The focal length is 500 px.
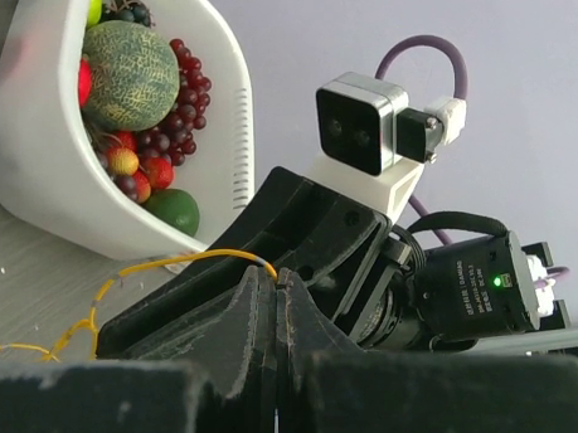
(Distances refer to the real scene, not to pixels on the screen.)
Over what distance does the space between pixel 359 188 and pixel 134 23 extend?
1.324 ft

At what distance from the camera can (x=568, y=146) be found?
788mm

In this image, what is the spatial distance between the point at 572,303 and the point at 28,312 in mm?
846

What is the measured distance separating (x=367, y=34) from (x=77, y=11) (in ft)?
1.79

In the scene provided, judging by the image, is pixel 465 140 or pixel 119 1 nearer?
pixel 119 1

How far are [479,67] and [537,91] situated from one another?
9.7 cm

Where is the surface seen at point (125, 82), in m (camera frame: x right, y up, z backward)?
(-0.169, 0.139, -0.506)

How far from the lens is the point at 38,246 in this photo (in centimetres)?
47.9

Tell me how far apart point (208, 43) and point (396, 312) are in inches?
19.60

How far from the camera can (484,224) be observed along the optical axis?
0.28 meters

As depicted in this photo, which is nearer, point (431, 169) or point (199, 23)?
point (199, 23)

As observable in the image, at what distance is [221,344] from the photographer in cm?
8.4

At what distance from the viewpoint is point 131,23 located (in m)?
0.53

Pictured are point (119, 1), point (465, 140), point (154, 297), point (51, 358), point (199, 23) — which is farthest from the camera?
point (465, 140)

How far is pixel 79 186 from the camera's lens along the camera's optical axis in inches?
15.22

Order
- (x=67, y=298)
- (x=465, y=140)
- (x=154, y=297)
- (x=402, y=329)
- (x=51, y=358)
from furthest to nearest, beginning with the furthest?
(x=465, y=140)
(x=67, y=298)
(x=51, y=358)
(x=402, y=329)
(x=154, y=297)

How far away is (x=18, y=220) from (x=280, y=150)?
53.5cm

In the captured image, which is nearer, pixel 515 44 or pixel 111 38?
pixel 111 38

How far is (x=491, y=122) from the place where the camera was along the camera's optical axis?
80.8 cm

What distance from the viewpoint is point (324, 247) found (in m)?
0.21

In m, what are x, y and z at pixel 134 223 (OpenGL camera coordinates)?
(-0.133, -0.006, -0.425)

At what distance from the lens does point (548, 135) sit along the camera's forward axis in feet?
2.60

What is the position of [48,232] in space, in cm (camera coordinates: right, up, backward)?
(-24.2, -1.6, -49.3)
